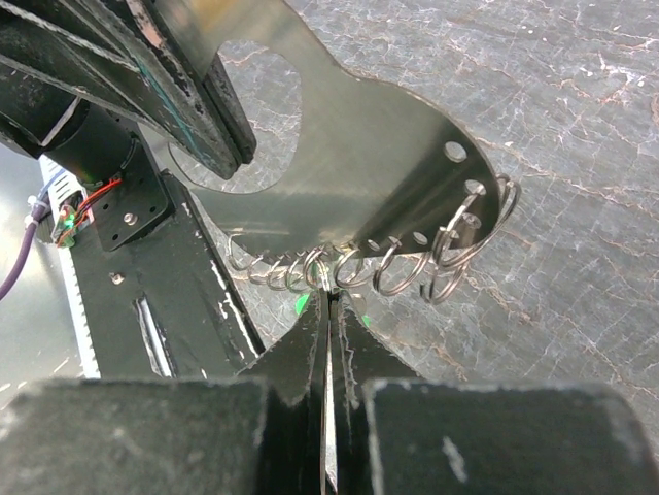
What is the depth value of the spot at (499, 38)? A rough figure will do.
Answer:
Roughly 34 centimetres
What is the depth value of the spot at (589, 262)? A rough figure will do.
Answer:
Roughly 25 centimetres
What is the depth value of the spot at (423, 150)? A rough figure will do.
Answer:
Roughly 10 centimetres
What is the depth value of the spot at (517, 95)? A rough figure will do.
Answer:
Roughly 31 centimetres
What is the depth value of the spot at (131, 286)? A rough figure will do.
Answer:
Roughly 36 centimetres
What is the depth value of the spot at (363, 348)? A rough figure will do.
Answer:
Roughly 9 centimetres
